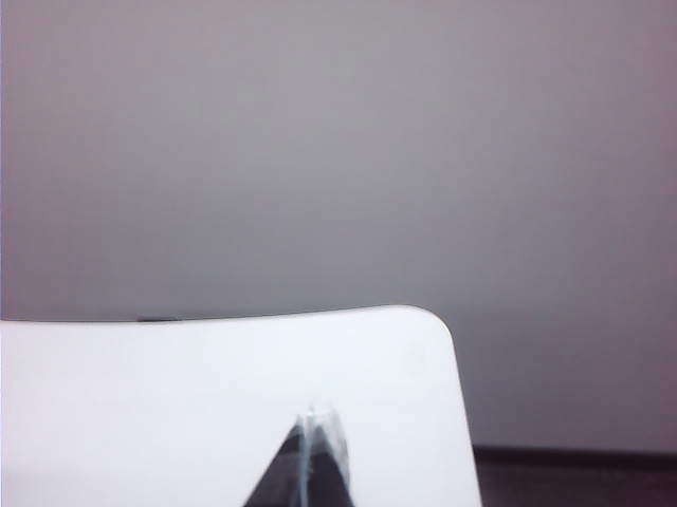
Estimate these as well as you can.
Query: What is the distance between the camera and the bare desk at <158, 401> in inches? Round it.
Result: 16 inches
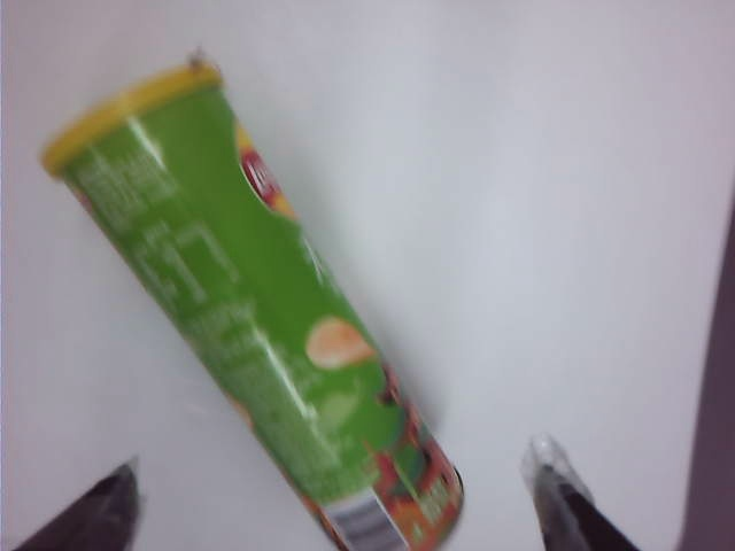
Query: What is the distance between the camera and the surface at <218, 68> in inches? Round it.
Result: 9 inches
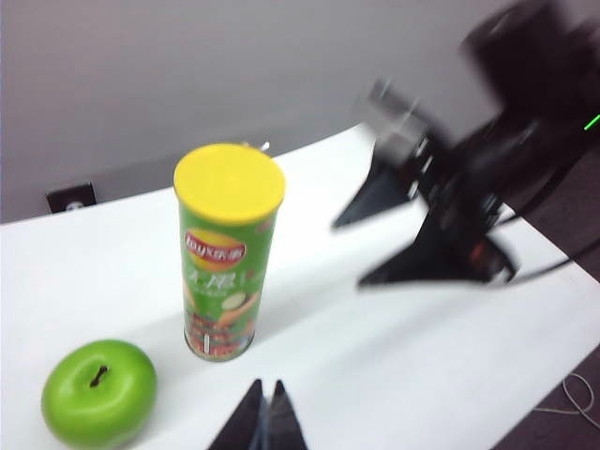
Query: What is the distance between the camera and the wall socket at <70, 198> in inches? Round it.
Result: 34 inches
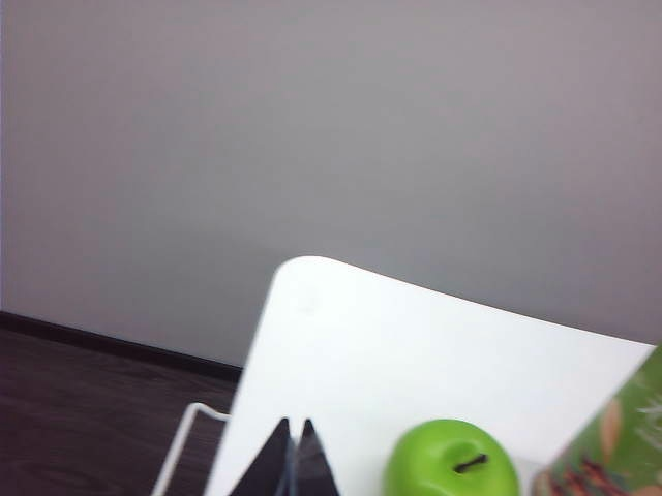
Query: What is the distance between the camera and the chips bucket at <621, 444> in inches? Round it.
Result: 10 inches
